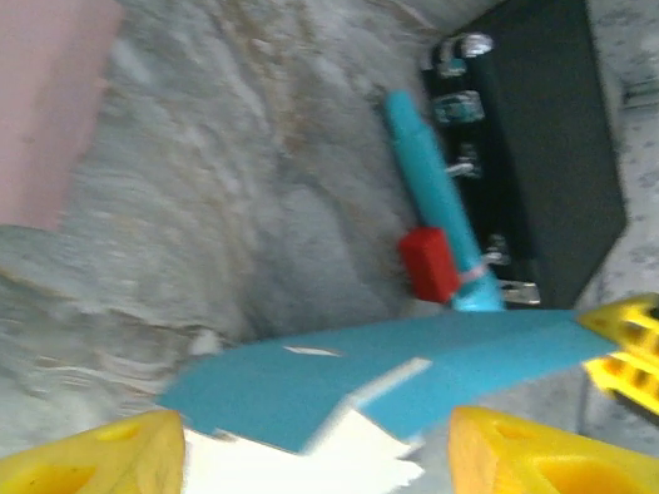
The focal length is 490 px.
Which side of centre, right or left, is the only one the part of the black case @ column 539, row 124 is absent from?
left

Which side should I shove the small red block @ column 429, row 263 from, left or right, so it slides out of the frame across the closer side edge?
left

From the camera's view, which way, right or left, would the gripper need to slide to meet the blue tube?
right

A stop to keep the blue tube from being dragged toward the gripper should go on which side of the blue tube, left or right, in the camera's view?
left

